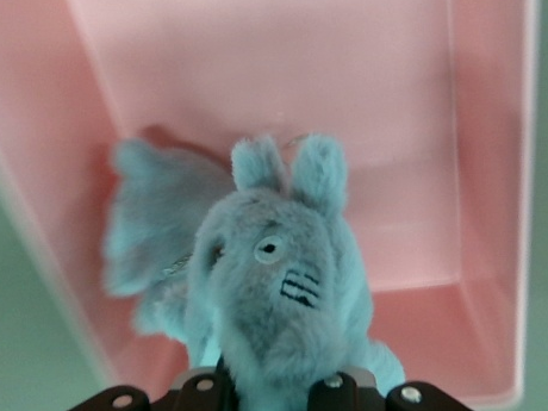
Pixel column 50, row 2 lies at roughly 26.0 cm from the camera.
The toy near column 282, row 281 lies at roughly 14.0 cm from the camera.
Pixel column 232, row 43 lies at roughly 27.0 cm from the camera.
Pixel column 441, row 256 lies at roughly 32.9 cm from the camera.
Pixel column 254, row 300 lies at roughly 13.8 cm from the camera.
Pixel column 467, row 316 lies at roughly 31.6 cm from the camera.
